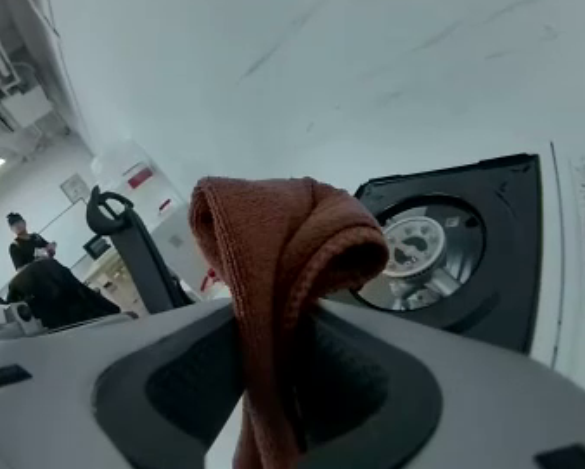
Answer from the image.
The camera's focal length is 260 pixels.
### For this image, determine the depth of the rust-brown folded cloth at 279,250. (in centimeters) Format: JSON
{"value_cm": 9.8}

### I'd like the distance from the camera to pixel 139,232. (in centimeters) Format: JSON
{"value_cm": 71.6}

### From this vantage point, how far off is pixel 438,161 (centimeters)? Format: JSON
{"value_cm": 30.3}

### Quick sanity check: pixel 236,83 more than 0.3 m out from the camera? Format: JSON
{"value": true}

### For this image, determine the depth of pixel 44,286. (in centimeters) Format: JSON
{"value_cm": 134.1}

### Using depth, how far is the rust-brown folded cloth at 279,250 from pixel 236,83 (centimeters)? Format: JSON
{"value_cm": 43.4}

